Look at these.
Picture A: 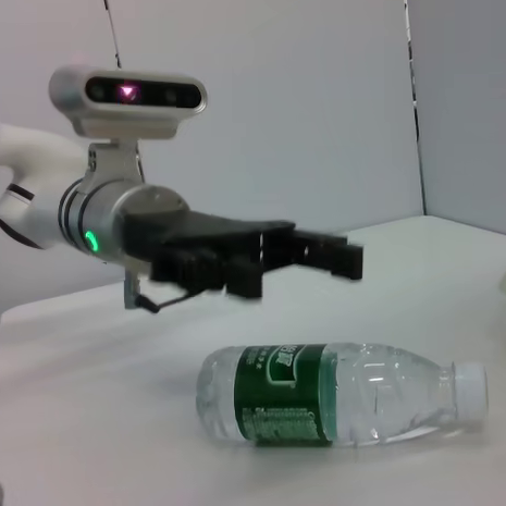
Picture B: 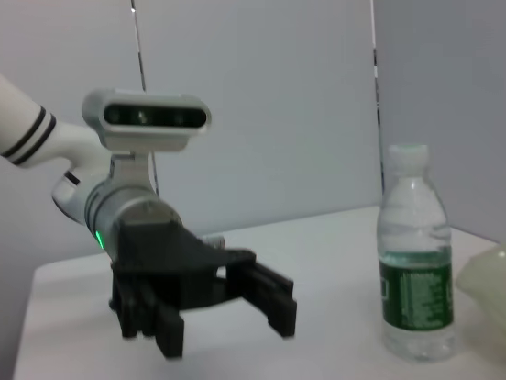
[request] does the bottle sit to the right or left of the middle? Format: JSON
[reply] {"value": "right"}
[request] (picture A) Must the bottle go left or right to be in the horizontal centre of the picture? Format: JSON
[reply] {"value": "left"}
